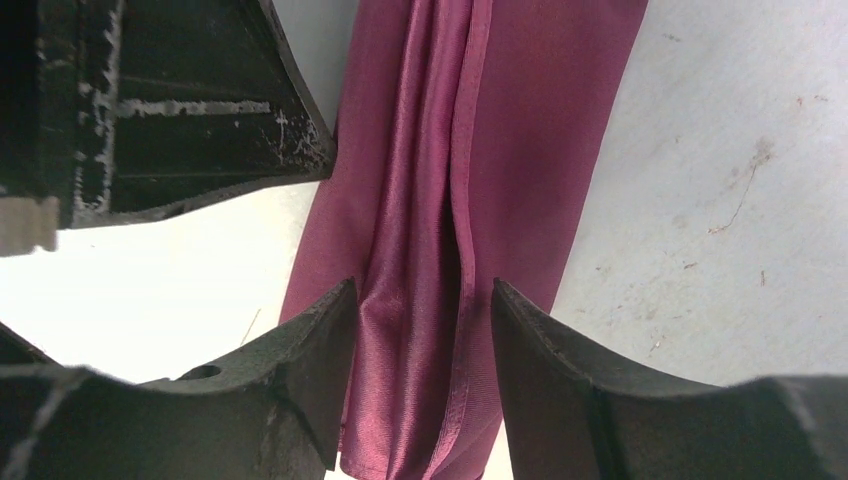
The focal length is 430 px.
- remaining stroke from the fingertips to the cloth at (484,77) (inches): 2.0
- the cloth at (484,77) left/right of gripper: right
